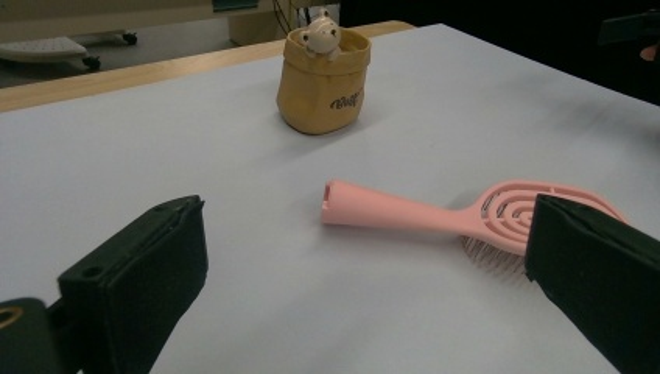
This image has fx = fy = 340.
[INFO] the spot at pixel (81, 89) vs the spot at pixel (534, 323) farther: the spot at pixel (81, 89)
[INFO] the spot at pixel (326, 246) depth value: 227 millimeters
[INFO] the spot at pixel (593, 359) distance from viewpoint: 189 millimeters
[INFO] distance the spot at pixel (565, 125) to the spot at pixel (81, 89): 558 millimeters
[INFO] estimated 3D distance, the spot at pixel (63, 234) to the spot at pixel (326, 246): 166 millimeters
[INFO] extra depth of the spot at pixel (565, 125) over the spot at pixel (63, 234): 188 millimeters
